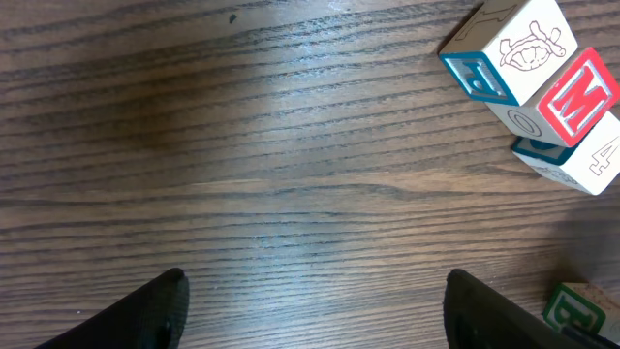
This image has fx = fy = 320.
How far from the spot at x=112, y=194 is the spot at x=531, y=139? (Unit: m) around 0.196 m
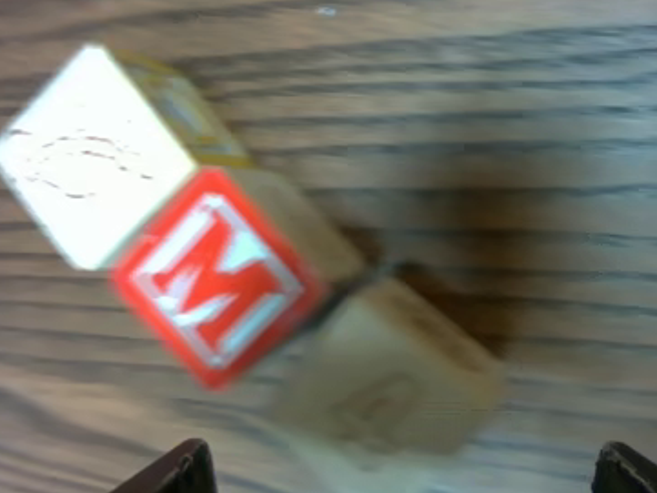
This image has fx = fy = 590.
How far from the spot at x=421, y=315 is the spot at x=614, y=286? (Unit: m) around 0.039 m
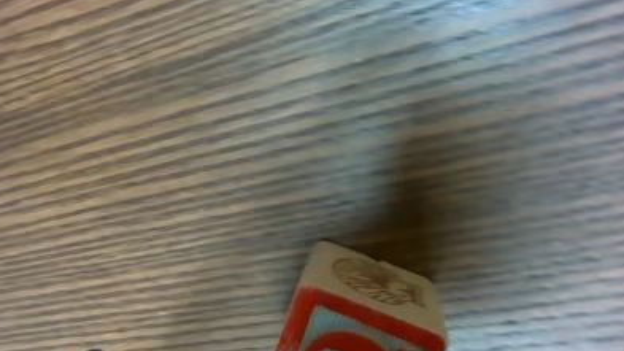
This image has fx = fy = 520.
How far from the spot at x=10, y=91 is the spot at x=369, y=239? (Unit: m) around 0.111 m
